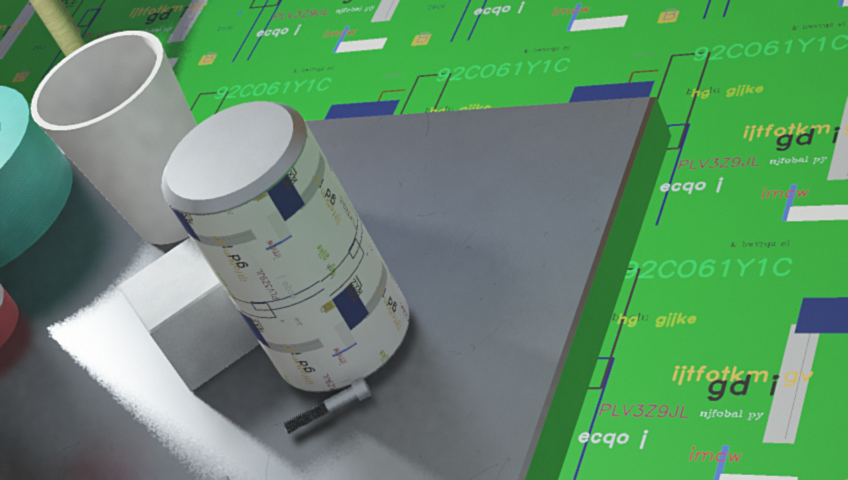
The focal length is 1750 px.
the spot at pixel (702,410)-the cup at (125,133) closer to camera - the cup at (125,133)
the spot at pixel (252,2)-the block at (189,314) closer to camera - the block at (189,314)
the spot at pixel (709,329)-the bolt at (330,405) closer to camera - the bolt at (330,405)
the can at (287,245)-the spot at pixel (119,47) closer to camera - the can at (287,245)
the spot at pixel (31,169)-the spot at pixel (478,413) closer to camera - the spot at pixel (478,413)
